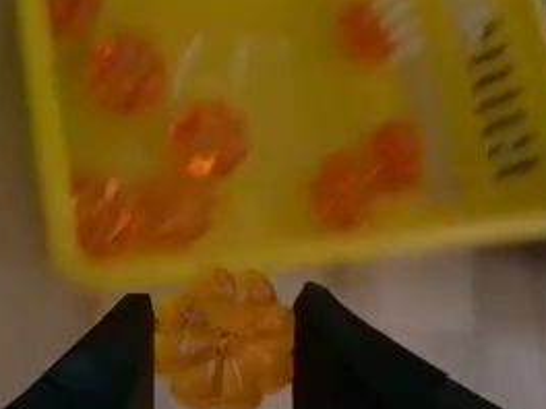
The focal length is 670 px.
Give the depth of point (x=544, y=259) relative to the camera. approximately 269 millimeters
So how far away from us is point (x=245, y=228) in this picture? approximately 200 millimeters
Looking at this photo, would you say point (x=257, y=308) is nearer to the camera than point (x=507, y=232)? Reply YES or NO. YES
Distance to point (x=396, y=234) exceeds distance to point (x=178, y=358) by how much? approximately 75 millimeters
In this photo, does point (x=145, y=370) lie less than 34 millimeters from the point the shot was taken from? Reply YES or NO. NO
